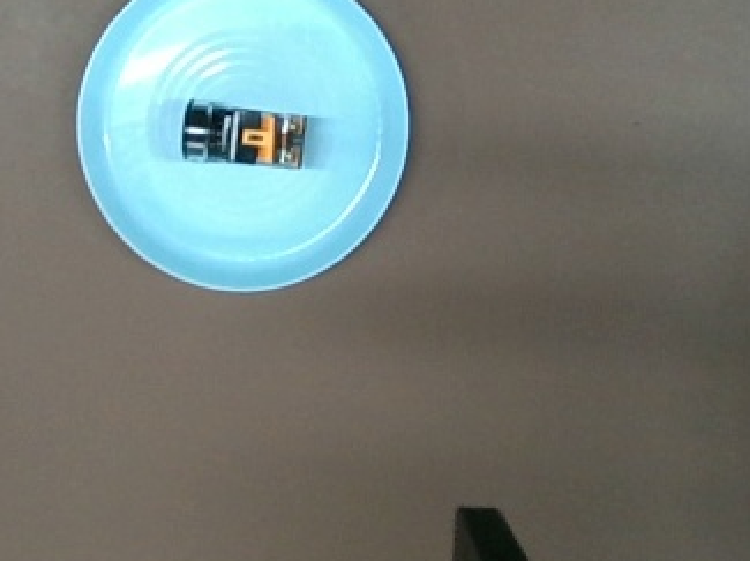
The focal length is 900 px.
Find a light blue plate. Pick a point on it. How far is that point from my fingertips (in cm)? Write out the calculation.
Where the fingertips would meet: at (191, 555), depth ≈ 16.4 cm
Light blue plate: at (243, 33), depth ≈ 50.4 cm
Forward = object depth − fingertip depth = 50.4 − 16.4 = 34.0 cm
Right of the fingertips ≈ 0.8 cm
Down from the fingertips ≈ -16.6 cm
Straight-line distance = √(forward² + right² + down²) = √(34.0² + 0.8² + (-16.6)²) = 37.8 cm
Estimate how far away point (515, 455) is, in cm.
53.4
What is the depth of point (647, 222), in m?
0.511
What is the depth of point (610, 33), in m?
0.499
